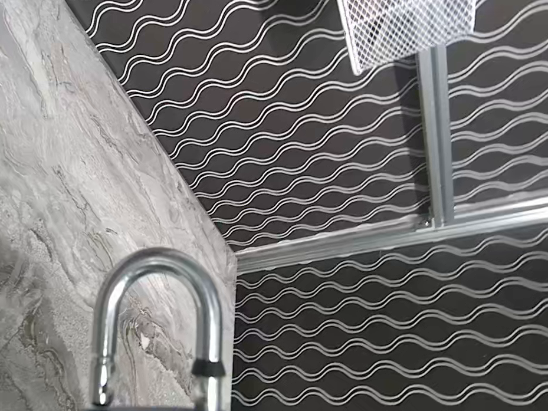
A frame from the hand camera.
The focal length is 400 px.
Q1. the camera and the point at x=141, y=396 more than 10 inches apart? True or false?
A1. True.

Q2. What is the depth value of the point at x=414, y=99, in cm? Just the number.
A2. 68.6

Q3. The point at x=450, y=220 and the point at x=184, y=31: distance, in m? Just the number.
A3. 0.566

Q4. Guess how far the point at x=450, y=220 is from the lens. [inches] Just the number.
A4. 33.0

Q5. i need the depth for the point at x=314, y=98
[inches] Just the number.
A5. 26.7

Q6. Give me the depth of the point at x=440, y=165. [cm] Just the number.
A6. 73.3

